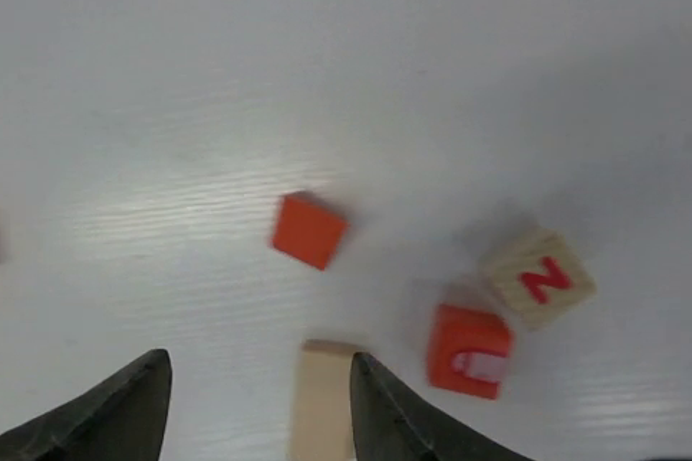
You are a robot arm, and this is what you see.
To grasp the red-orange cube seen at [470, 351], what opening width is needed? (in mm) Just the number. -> 32
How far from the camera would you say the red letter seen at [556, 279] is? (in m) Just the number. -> 0.220
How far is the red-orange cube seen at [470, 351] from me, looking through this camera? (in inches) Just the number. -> 9.1
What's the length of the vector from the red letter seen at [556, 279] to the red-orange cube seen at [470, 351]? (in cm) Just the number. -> 4.4
